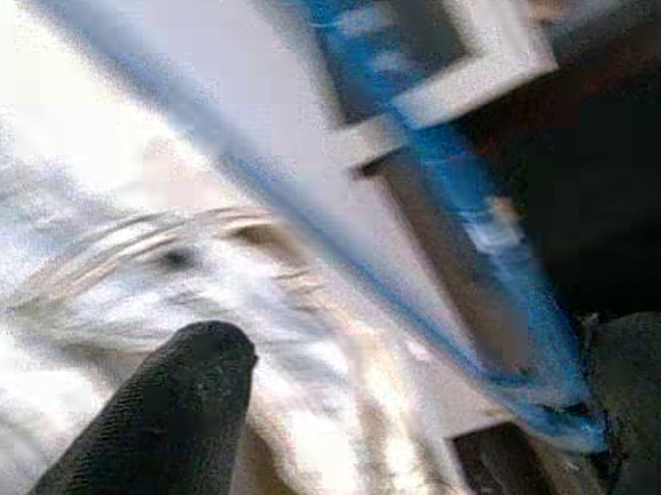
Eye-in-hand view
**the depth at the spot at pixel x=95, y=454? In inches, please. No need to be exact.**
3 inches.

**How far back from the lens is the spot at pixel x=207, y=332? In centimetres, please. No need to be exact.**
10 centimetres.

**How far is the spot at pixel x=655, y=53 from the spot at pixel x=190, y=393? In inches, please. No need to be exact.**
42 inches.

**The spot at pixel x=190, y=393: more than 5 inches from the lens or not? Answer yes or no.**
No.

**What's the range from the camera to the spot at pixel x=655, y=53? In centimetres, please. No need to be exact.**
96 centimetres.

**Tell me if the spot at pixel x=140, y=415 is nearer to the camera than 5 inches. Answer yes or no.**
Yes.

